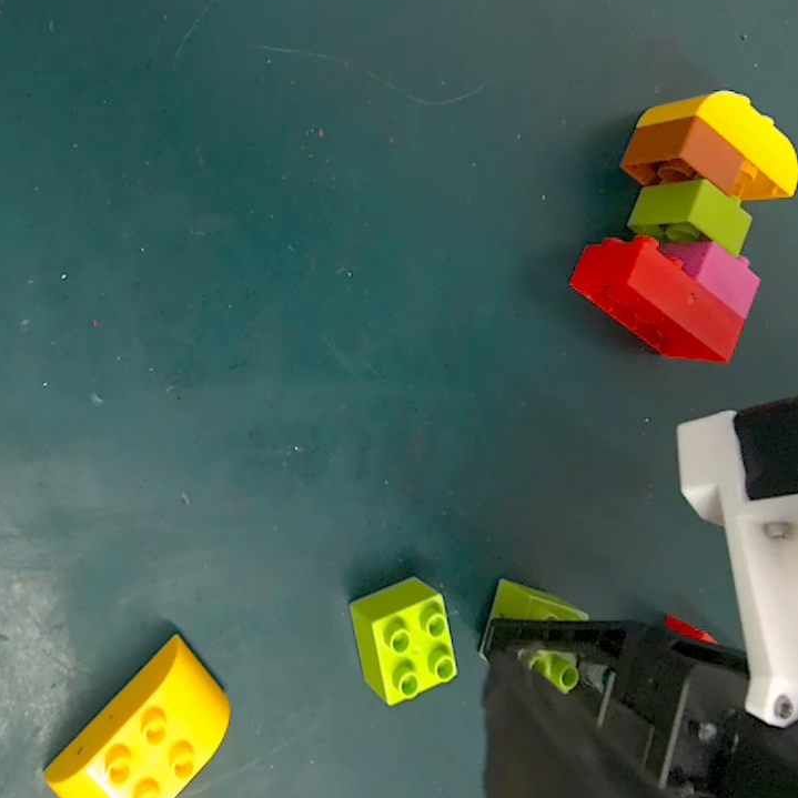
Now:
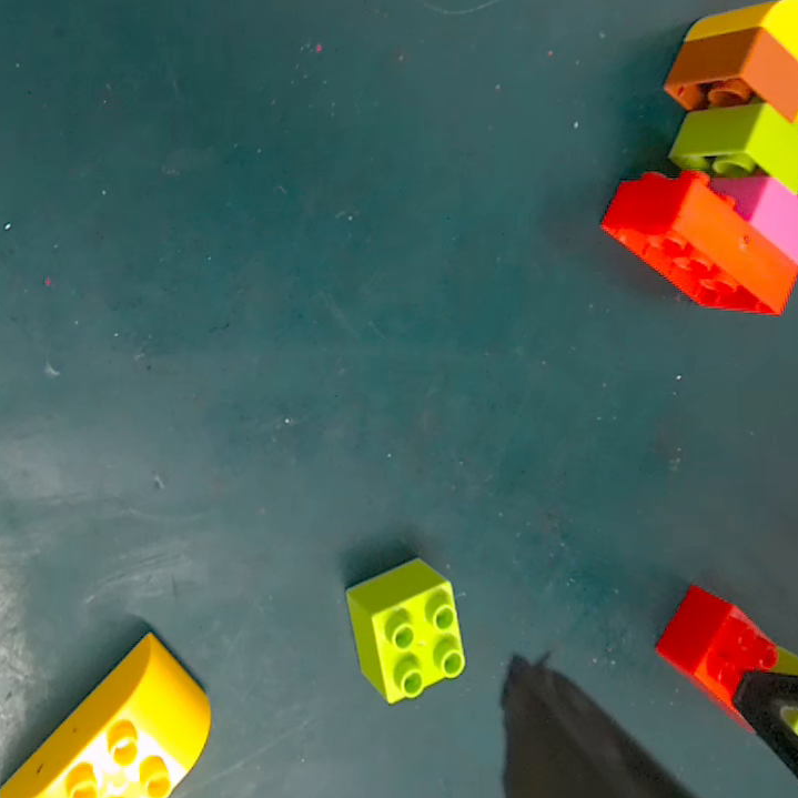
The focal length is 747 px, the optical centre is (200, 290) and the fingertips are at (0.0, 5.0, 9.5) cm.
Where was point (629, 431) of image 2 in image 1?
[601, 466]
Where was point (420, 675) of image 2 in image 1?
[415, 678]
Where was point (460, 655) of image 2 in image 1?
[451, 662]
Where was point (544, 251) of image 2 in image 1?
[520, 305]
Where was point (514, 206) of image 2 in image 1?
[492, 266]
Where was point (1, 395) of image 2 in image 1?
[55, 419]
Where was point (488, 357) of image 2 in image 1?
[473, 397]
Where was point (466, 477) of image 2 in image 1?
[456, 504]
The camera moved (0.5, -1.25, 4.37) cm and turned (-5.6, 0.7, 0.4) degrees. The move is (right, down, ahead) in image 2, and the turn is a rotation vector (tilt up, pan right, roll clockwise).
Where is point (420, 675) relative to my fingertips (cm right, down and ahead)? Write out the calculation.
Match in image 1: (415, 678)
Lens distortion: small
Without the rotation = (415, 678) rotated by (5.6, -0.7, -0.4) degrees = (398, 587)
Parallax in y = 587 - 675 = -88 px
Pixels from centre = 587 - 290 = 297 px
Depth = (focal length × move down - pixels from centre × move ahead) / parallax = (747 × (-1.25) - 297 × 4.37) / (-88) = (-933.75 - 1297.89) / (-88) = -2231.64 / (-88) = 25.4 cm
Right of the camera ≈ 7.5 cm
Down from the camera ≈ 12.2 cm
Offset = (right, down, depth) - fingertips = (7.5, 12.2, 25.4) - (0.0, 5.0, 9.5) = (7.5, 7.2, 15.9) cm
Is that point where the fingertips would close? no
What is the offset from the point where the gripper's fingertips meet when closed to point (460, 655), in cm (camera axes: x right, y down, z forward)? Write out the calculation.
Match in image 1: (451, 662)
Lens distortion: small
Without the rotation = (451, 662) rotated by (5.6, -0.7, -0.4) degrees = (433, 572)
Parallax in y = 572 - 655 = -83 px
Pixels from centre = 572 - 290 = 282 px
Depth = (focal length × move down - pixels from centre × move ahead) / parallax = (747 × (-1.25) - 282 × 4.37) / (-83) = (-933.75 - 1232.34) / (-83) = -2166.09 / (-83) = 26.1 cm
Right of the camera ≈ 9.1 cm
Down from the camera ≈ 11.9 cm
Offset = (right, down, depth) - fingertips = (9.1, 11.9, 26.1) - (0.0, 5.0, 9.5) = (9.1, 6.9, 16.6) cm
Is that point where the fingertips would close? no
